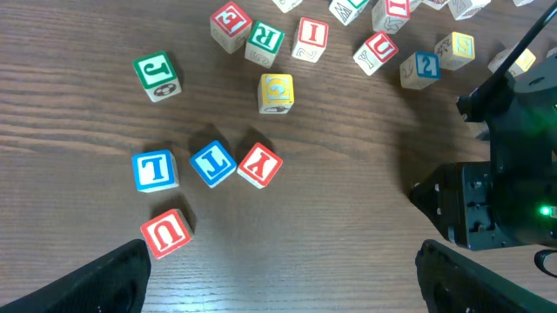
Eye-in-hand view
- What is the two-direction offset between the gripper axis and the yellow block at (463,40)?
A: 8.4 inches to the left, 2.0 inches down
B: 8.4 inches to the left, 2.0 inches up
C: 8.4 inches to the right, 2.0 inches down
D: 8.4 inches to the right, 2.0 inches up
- D
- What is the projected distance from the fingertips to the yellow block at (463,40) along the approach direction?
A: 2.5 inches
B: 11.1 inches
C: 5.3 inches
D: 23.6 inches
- B
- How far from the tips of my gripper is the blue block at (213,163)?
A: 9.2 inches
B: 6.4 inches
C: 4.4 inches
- B
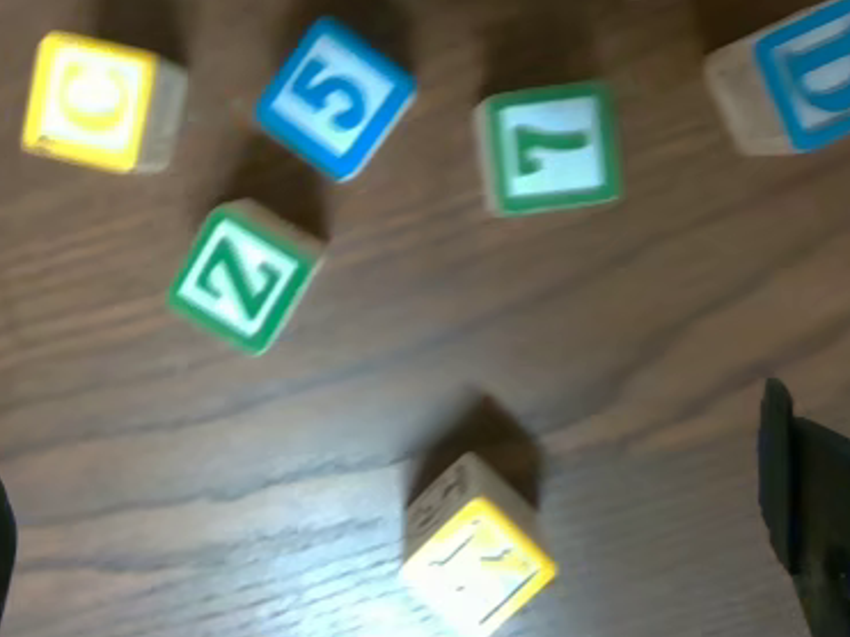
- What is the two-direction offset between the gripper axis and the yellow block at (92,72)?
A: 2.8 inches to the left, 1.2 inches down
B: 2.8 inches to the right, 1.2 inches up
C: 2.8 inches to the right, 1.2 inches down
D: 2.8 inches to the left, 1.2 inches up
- D
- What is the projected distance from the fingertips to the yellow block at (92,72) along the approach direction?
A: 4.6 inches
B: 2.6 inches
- A
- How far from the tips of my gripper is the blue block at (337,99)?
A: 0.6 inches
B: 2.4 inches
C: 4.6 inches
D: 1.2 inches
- C
